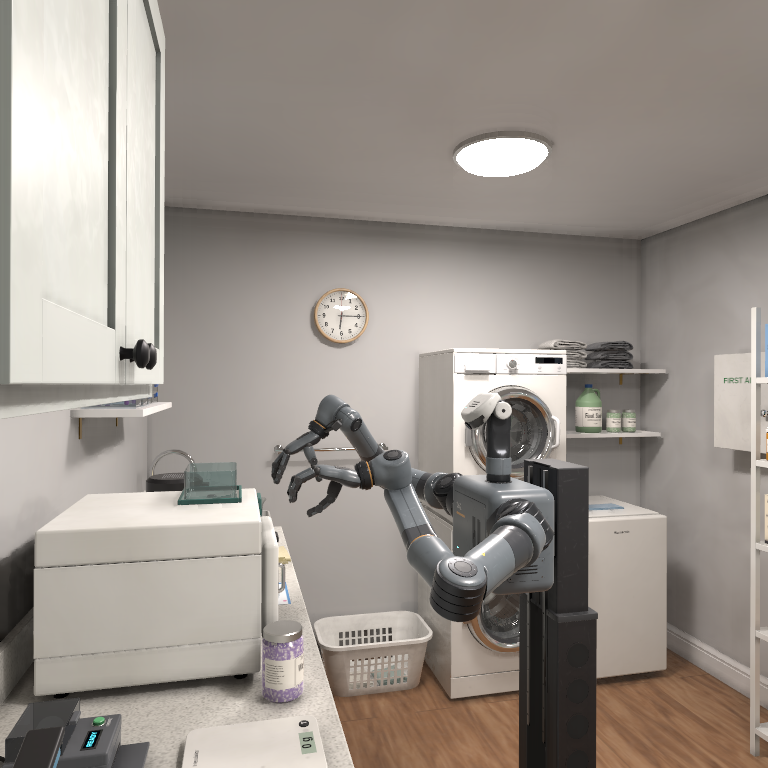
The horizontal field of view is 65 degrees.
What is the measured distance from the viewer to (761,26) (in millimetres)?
1528

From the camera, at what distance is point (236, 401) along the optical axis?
10.422 ft

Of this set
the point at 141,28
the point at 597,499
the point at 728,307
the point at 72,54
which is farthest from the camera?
the point at 597,499

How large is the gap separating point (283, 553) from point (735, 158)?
2.335 metres

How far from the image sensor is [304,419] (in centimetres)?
326.1

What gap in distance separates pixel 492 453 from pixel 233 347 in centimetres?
201.1

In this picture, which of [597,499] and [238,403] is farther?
[597,499]

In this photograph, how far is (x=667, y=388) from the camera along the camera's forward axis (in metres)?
3.519

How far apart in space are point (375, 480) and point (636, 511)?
93.71 inches

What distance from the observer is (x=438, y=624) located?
10.032 feet

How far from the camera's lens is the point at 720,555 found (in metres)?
3.127

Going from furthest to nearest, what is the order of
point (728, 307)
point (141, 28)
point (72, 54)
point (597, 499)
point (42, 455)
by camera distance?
point (597, 499) → point (728, 307) → point (42, 455) → point (141, 28) → point (72, 54)

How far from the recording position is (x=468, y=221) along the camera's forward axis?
3357 mm

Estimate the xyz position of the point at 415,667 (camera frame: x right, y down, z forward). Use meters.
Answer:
(0.157, 1.413, 2.989)

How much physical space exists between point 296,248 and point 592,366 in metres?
1.826

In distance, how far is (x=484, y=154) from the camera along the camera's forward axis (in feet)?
7.362

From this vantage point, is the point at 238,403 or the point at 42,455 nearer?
the point at 42,455

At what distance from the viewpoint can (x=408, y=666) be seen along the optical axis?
2.975m

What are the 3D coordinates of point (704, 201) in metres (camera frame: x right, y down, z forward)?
(1.590, -0.906, 2.976)

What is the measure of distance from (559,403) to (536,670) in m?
1.644

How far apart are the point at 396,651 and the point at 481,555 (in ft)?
6.842

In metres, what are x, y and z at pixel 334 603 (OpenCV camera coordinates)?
(-0.272, 1.208, 3.299)

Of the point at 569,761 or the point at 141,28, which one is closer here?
the point at 141,28
